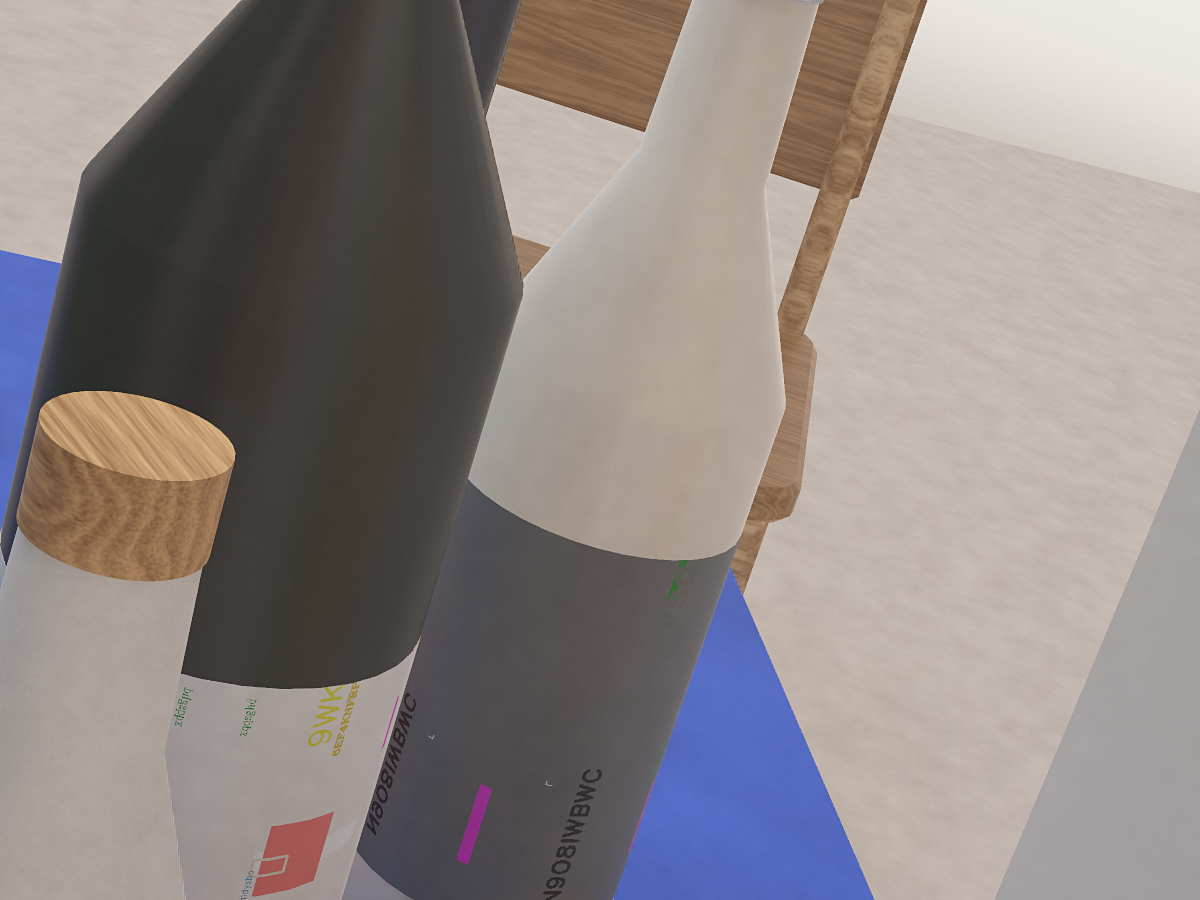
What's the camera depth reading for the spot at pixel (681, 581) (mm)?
599
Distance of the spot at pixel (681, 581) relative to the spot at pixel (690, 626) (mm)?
17
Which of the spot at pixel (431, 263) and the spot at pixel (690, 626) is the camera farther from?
spot at pixel (690, 626)
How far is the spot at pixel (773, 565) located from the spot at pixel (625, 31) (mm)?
942
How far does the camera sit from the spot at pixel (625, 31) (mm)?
2103
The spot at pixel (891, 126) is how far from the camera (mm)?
5249
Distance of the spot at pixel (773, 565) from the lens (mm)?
2883
